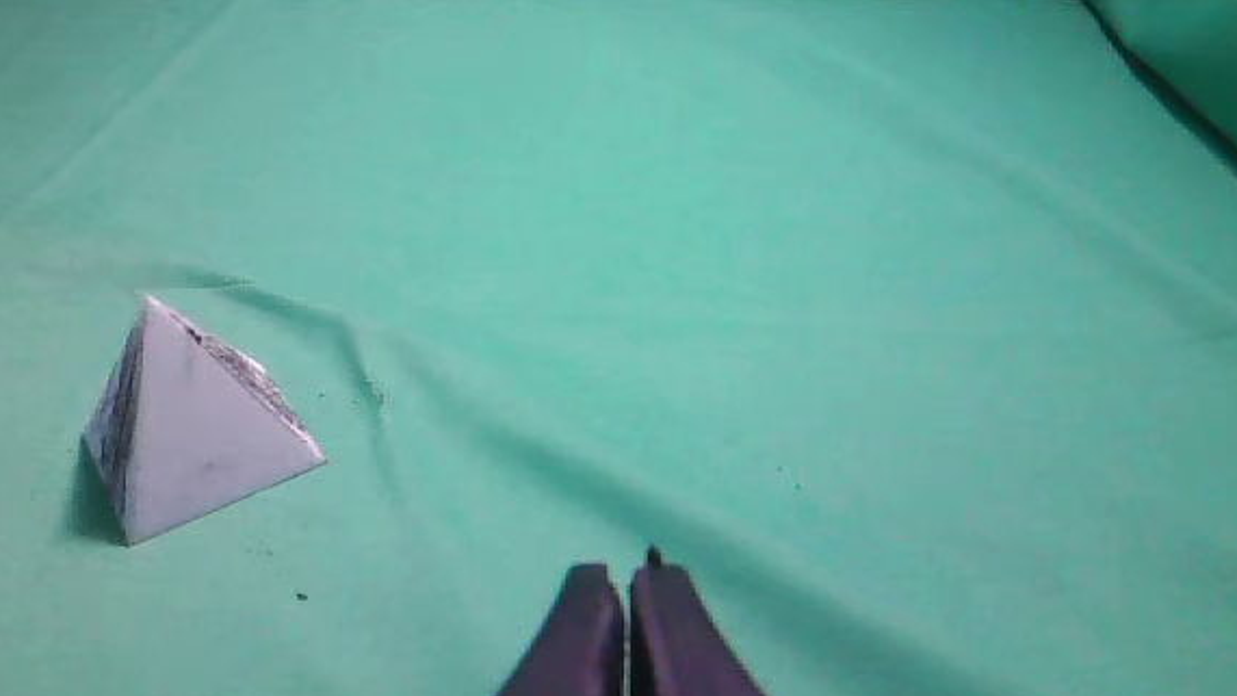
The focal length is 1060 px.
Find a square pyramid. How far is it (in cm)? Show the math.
Pixel: (187, 428)
Edges: (140, 306), (228, 504)
Size in the image = sqrt((228 - 140)^2 + (504 - 306)^2) = 217 px
True size ≈ 6.4 cm
Depth = focal length * true size / size in the image = 1060 * 6.4 / 217 = 31.3 cm
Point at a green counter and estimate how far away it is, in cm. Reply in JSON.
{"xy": [837, 276], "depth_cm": 40.7}
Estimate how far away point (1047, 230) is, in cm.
42.7
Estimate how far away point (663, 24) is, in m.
0.623
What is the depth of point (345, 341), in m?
0.384
